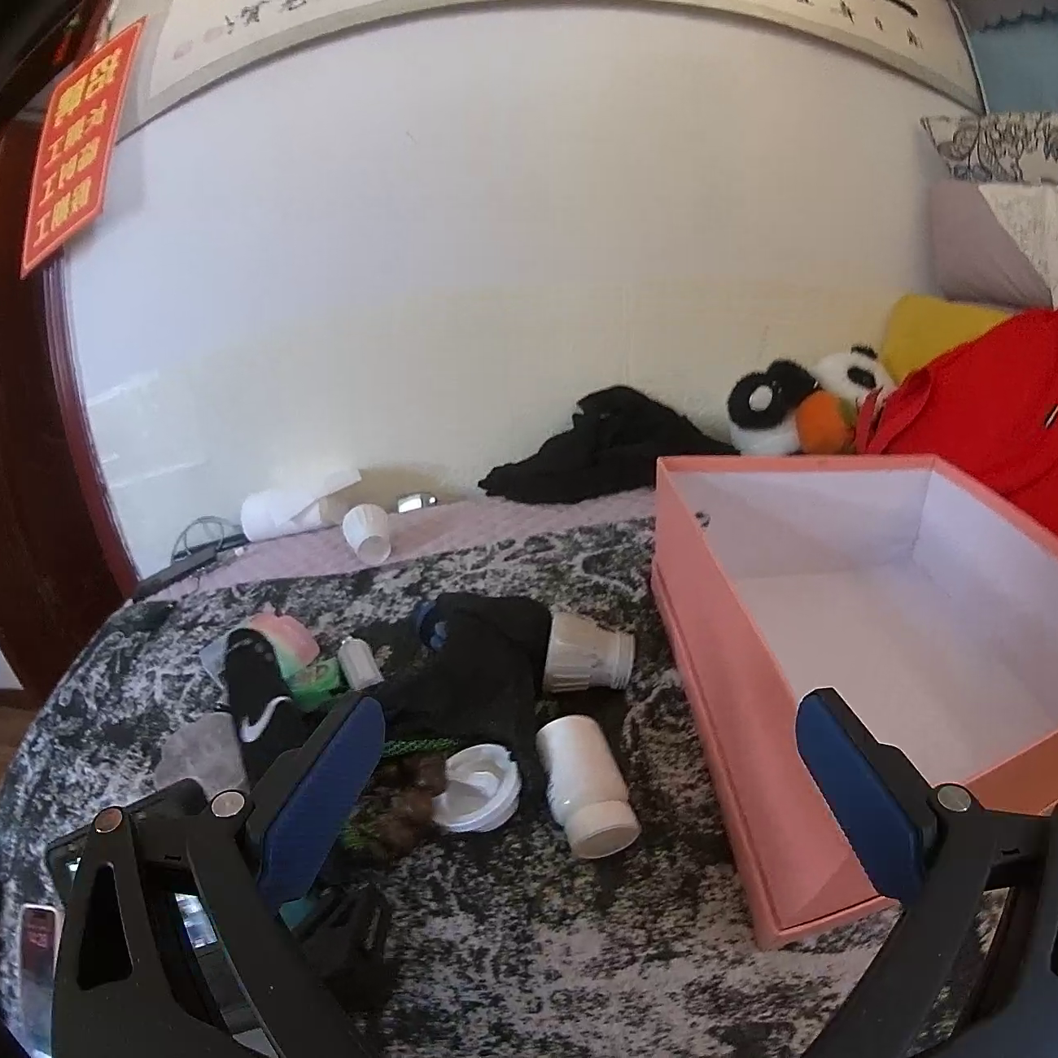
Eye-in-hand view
If the panda plush @ (797, 400) stays put, which way does the white lid @ (476, 786) go to reach it, right or left? right
Looking at this image, is the glove @ (264, 717) placed to the right or the left of the panda plush @ (797, 400)? left
The open pink box @ (765, 652) doesn't move. Which way, right or left, does the white lid @ (476, 786) need to travel in the image to reach it? right
To reach the open pink box @ (765, 652), which way would the white ribbed cup @ (586, 652) need to slide across the image, right or left? right
Which way, closer to the camera or farther from it, must the white ribbed cup @ (586, 652) be carried to arrive at the panda plush @ (797, 400)? farther
If the open pink box @ (765, 652) had to go to where the white bottle @ (586, 790) is, what would the move be in the camera's left/right, up/down and forward/back directions? Use cm. Use signs: + is right and down and forward. [-7.7, +8.5, +4.4]
